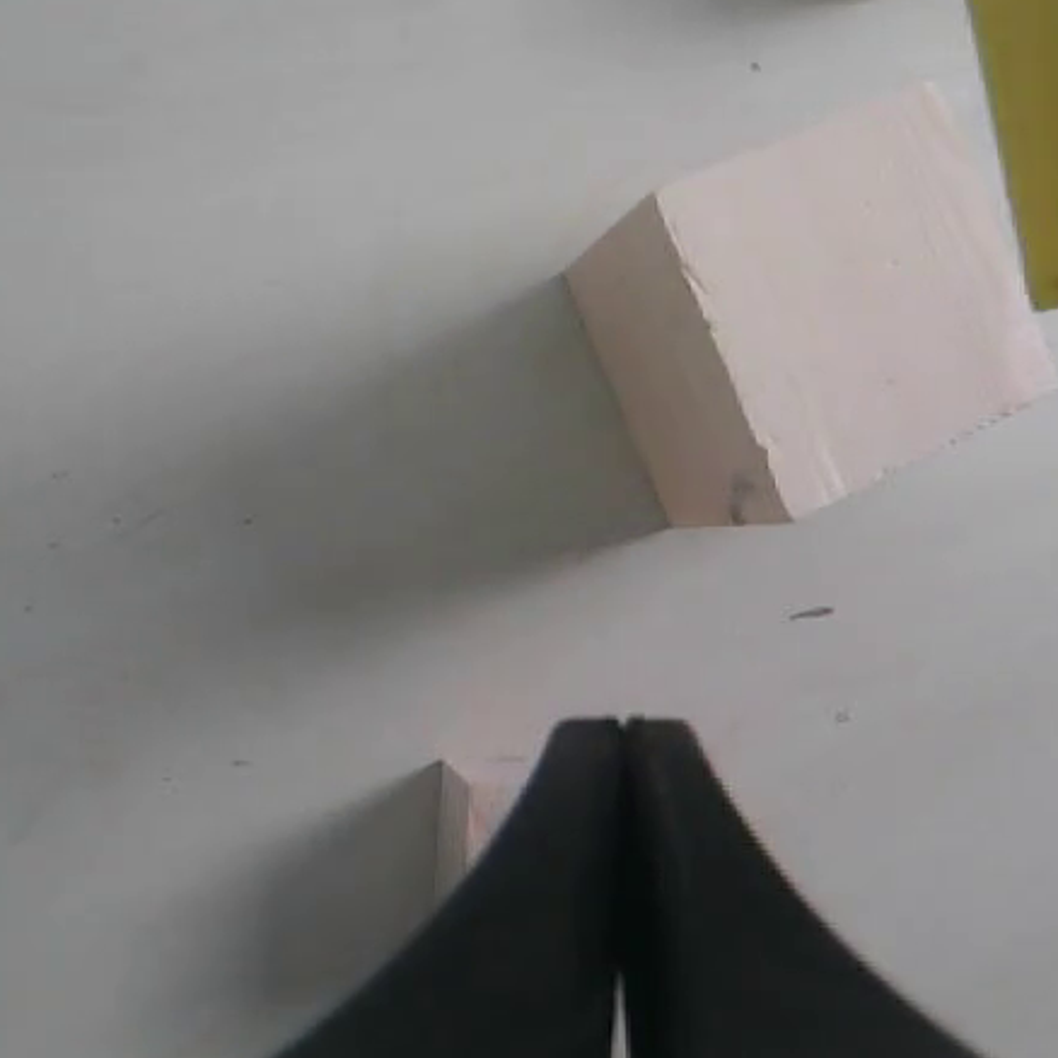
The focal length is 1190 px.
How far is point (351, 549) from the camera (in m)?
0.313
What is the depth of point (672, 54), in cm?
34.7
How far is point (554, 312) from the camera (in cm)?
33.2
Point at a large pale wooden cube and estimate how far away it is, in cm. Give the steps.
Position in the image: (805, 315)
Endpoints: (743, 156), (879, 476)
Size in the image = sqrt((879 - 743)^2 + (476 - 156)^2) = 348 px
Physical size ≈ 7.8 cm
Depth = focal length * physical size / size in the image = 1190 * 7.8 / 348 = 26.7 cm
